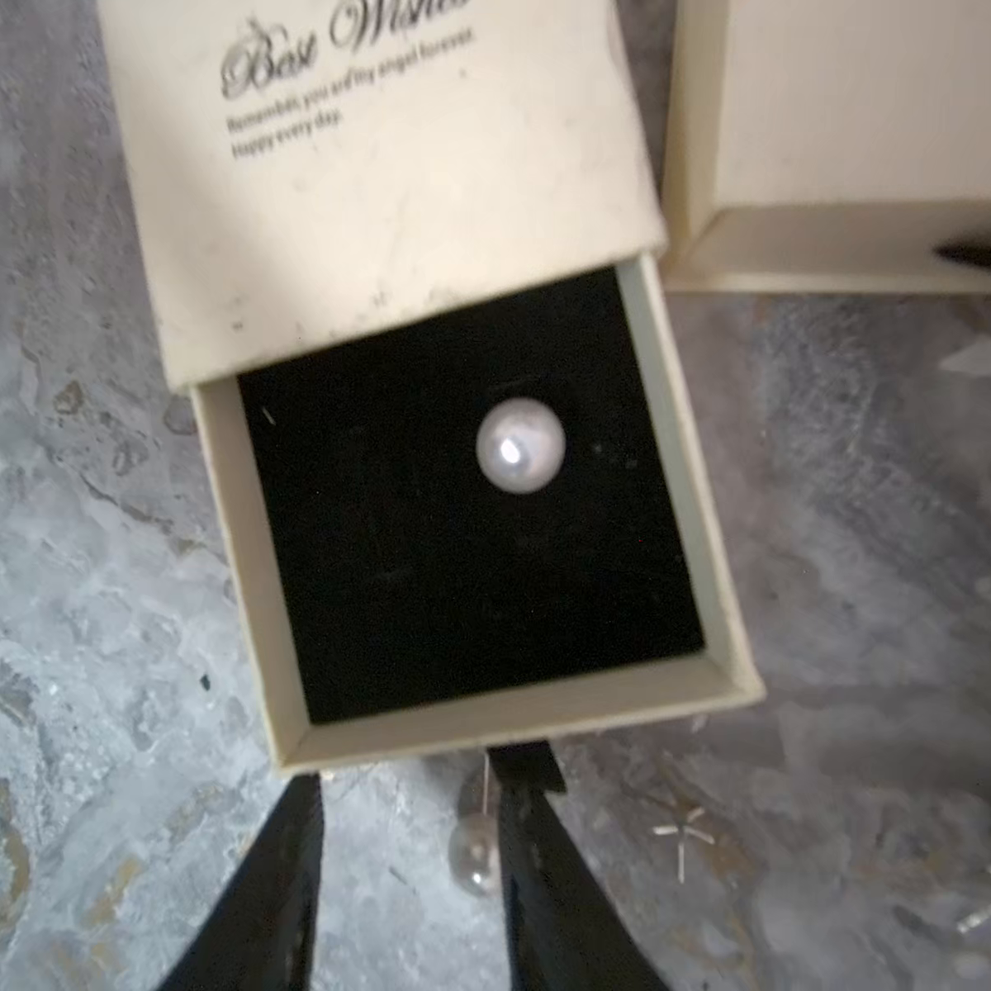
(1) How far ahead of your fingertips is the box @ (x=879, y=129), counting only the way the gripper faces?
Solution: 19 millimeters
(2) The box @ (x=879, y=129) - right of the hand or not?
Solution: Yep
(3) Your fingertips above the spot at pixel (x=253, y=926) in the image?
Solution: Yep
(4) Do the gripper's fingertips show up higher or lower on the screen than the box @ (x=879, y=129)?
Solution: Lower
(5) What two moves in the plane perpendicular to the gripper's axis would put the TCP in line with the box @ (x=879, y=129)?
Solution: Right: 58 millimeters and up: 95 millimeters
